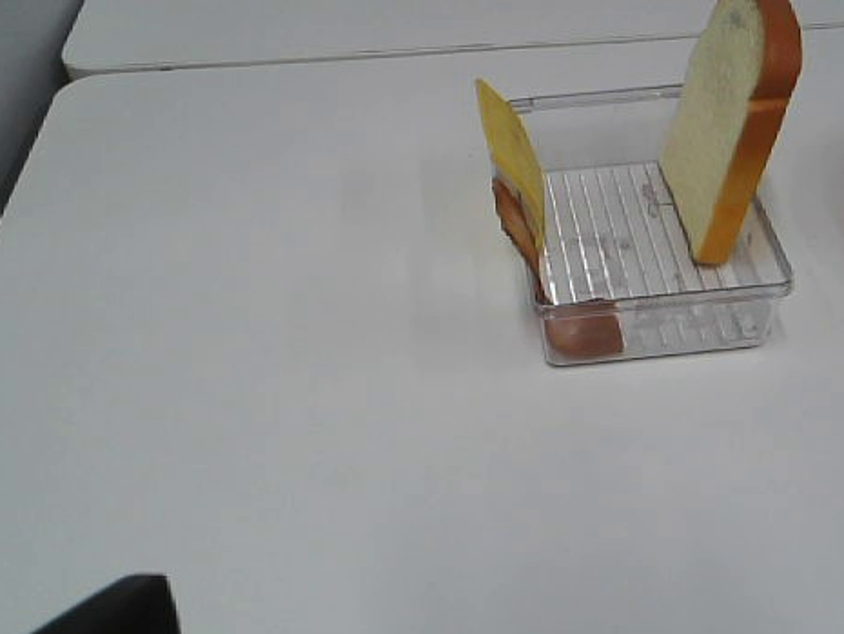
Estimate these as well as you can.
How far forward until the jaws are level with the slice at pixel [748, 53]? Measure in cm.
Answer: 39.0
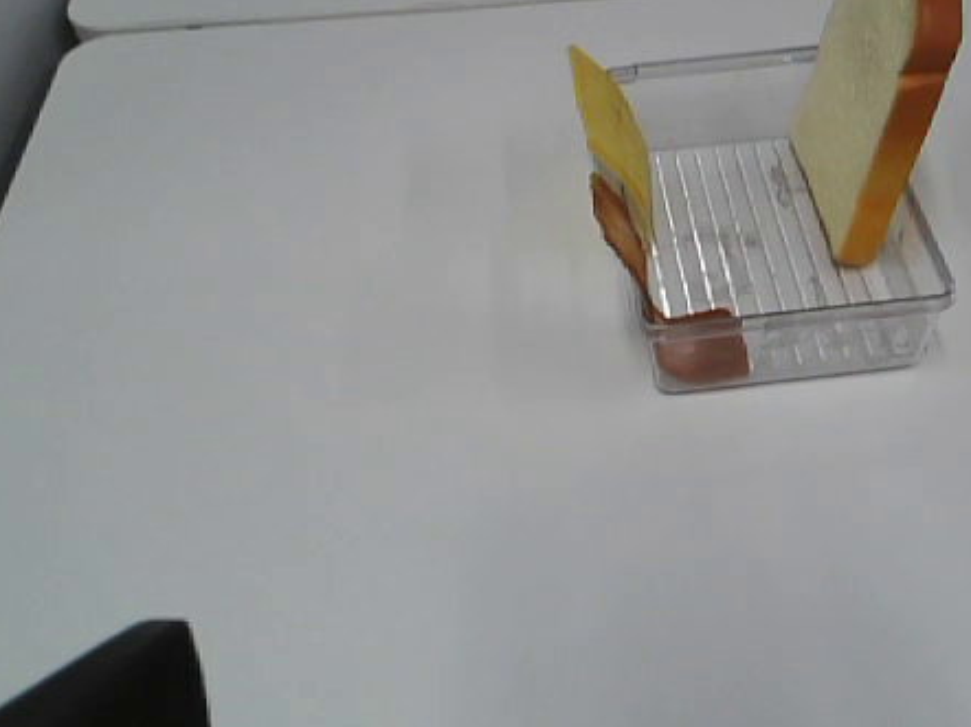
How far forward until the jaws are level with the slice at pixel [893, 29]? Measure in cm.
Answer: 38.9
